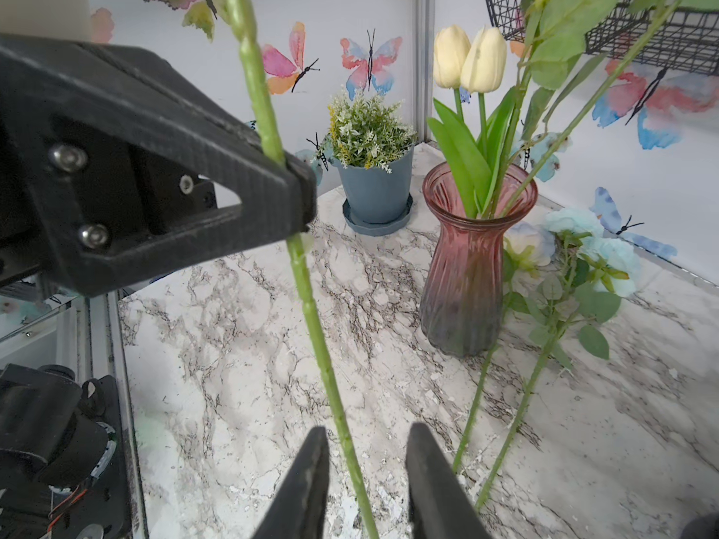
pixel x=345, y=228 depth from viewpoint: 61.0 centimetres
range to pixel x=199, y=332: 50.1 centimetres
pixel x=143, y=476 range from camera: 38.1 centimetres
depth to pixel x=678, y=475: 31.8 centimetres
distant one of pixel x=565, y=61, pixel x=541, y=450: pixel x=541, y=450
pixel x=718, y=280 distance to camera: 45.0 centimetres
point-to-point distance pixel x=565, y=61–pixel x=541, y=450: 34.0 centimetres
